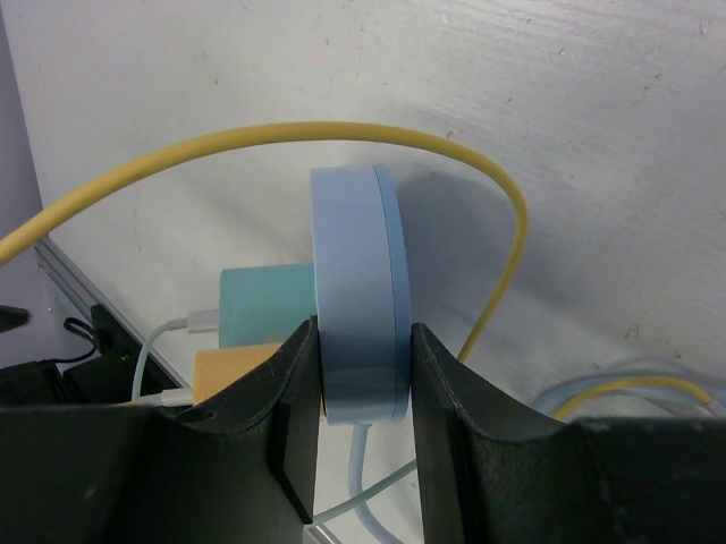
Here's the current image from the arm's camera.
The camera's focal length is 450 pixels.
Point <530, 175> sits 16.4 centimeters from the camera.
In the comparison between point <651, 308> and point <78, 245>, the closer to the camera is point <651, 308>.
The distance from the camera to point <331, 57> comes out to 20.5 centimeters.
From the viewpoint of this photo, point <302, 45> is 21.4 centimeters away.
Looking through the camera, point <398, 525> is about 6.4 centimeters away.
